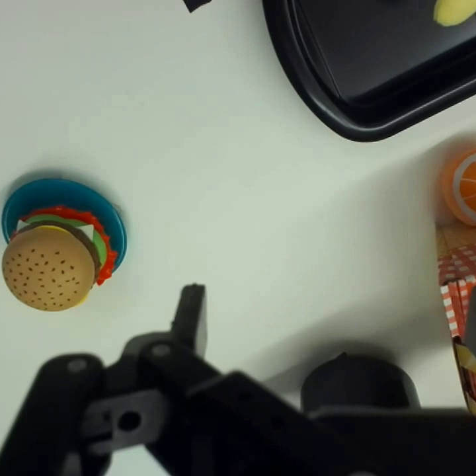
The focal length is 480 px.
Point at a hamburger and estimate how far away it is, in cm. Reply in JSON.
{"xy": [61, 255], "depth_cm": 34.1}
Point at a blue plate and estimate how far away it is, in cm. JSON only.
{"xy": [49, 192], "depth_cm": 37.0}
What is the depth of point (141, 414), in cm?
11.5
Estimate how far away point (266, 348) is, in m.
0.46
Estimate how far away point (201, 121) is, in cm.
35.5
